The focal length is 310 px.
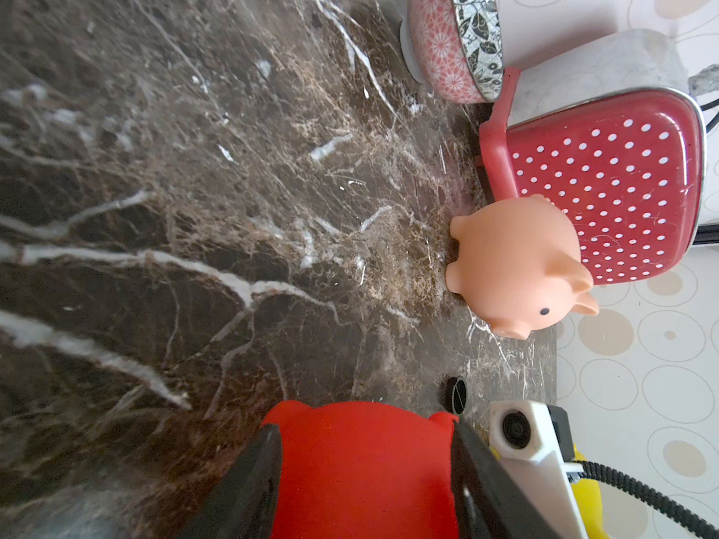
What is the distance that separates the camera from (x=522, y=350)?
0.50 metres

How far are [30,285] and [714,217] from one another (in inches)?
39.92

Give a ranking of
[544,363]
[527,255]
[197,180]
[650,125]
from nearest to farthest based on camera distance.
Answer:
1. [197,180]
2. [527,255]
3. [650,125]
4. [544,363]

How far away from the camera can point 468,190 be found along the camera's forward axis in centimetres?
35.2

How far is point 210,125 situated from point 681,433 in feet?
3.02

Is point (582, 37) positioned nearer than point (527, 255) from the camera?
No

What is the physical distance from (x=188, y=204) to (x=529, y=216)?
250 millimetres

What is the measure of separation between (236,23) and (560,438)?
0.28m

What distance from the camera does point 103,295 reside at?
0.334 ft

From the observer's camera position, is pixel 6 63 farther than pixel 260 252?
No

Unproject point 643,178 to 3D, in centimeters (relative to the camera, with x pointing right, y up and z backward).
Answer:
(28.3, 8.5, -30.1)

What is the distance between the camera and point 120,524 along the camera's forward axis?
10.3 cm

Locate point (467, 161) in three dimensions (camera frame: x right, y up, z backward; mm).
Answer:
(125, 117, -354)

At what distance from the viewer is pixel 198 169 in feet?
0.41

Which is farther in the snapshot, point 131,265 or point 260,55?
point 260,55

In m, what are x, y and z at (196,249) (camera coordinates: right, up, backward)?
(-0.065, 0.007, -0.124)

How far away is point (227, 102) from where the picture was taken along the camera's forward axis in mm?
137

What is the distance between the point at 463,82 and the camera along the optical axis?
0.22 meters

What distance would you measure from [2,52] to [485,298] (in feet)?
0.95

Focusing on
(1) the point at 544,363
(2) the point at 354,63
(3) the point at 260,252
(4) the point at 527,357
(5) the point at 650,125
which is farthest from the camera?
(1) the point at 544,363

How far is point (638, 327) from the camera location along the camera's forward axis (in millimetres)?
698

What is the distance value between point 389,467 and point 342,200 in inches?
5.36

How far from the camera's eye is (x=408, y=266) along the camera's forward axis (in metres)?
0.25
